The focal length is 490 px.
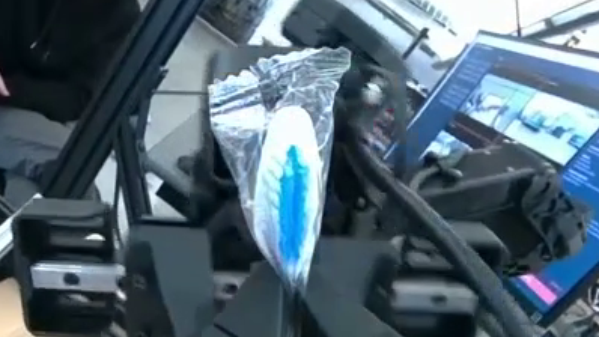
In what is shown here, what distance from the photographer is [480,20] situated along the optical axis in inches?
180.37

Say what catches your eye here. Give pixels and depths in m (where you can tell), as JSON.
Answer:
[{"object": "wrapped toothbrush", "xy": [282, 185], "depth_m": 0.103}, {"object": "seated person", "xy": [14, 50]}]

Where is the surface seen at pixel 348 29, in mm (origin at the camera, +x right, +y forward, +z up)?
(22, 234, 64)

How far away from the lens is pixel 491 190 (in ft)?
1.232

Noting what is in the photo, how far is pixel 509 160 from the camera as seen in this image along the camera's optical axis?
0.408 metres

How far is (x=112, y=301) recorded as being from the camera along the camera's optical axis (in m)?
0.184

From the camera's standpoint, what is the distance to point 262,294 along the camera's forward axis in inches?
3.39

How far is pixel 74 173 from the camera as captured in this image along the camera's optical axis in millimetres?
478

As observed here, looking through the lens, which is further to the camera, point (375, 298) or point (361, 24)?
point (361, 24)

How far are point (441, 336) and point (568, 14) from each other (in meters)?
4.085

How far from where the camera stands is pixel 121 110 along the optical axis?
0.461 metres

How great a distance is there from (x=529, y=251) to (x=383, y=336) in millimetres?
409

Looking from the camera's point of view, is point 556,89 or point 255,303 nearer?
point 255,303

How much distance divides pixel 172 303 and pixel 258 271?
0.199 feet

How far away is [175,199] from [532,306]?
0.613 m

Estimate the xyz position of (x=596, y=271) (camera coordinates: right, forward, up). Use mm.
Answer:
(421, 745, -149)

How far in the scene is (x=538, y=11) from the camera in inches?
154.57

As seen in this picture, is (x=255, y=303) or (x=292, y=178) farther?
(x=292, y=178)
